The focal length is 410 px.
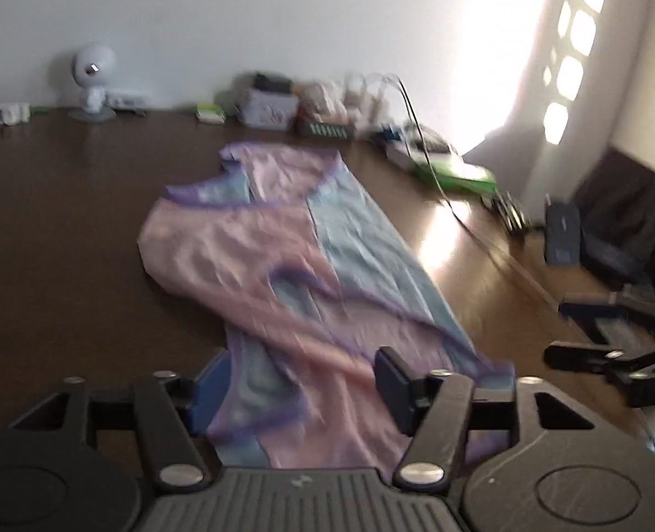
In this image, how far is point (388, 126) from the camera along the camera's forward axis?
0.789 m

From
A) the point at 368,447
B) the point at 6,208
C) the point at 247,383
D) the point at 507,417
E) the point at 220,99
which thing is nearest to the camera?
the point at 507,417

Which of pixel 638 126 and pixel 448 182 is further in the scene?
pixel 638 126

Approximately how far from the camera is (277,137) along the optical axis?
743 mm

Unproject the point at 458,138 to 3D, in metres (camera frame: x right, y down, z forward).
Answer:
(0.305, -0.292, 0.884)

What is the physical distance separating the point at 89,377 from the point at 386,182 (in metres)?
0.528

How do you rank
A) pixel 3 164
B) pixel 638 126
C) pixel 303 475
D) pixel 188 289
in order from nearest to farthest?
pixel 303 475
pixel 188 289
pixel 3 164
pixel 638 126

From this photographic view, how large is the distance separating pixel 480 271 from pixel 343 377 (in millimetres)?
249

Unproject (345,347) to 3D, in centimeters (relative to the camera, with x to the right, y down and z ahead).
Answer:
(1.3, 6.0, 29.8)

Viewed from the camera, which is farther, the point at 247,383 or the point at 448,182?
the point at 448,182

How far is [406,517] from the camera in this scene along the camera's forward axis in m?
0.051

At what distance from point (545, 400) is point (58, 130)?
2.783 feet

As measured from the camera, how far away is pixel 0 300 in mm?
271

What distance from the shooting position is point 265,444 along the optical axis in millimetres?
220

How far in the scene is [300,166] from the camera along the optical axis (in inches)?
23.96

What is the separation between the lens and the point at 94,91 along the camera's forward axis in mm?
632

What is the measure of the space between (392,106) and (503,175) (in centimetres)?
37.0

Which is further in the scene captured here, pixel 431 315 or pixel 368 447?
pixel 431 315

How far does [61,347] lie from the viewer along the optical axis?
0.249 m

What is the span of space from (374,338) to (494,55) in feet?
2.610

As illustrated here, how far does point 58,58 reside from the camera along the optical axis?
1.910 ft

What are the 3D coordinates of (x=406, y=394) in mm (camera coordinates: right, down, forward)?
(21, 33, 101)

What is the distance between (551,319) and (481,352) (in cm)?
11.9
